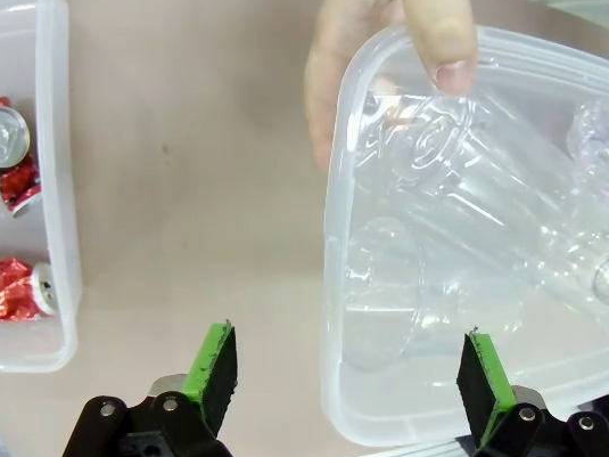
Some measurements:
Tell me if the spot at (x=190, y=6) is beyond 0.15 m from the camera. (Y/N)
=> Y.
